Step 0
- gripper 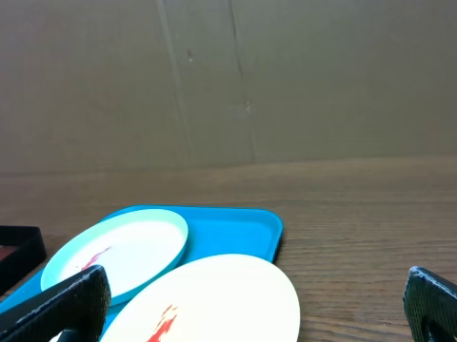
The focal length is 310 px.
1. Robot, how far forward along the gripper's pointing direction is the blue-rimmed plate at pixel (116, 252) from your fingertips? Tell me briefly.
Approx. 27.2 centimeters.
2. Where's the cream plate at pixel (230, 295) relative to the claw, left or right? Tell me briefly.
Easy: left.
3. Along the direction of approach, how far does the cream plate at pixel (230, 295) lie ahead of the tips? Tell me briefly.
About 16.3 centimeters, forward only.
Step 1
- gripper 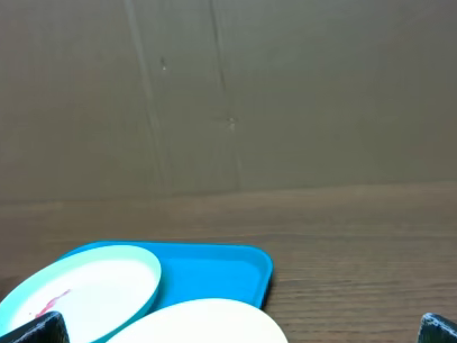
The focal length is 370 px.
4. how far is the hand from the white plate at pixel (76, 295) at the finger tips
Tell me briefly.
40.1 centimeters from the fingertips.
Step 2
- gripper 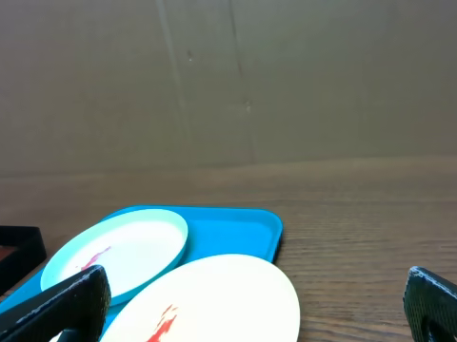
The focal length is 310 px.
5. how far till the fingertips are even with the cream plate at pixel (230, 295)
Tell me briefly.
Estimated 16.3 centimeters.
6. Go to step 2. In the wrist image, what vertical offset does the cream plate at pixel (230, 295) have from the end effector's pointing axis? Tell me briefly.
I'd say 17.8 centimeters down.
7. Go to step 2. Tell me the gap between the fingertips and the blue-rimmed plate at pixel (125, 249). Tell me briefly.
Estimated at 39.5 centimeters.
